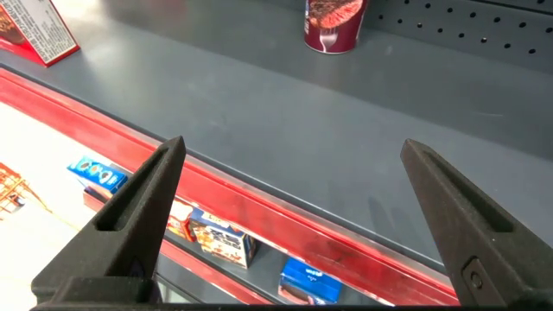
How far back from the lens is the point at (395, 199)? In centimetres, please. 23.5cm
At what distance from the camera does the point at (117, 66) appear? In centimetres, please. 34.6cm
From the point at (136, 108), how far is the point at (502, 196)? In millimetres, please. 358mm
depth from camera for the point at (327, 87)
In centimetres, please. 32.6cm
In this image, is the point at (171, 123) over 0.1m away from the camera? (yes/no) yes
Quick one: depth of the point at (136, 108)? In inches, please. 11.9in
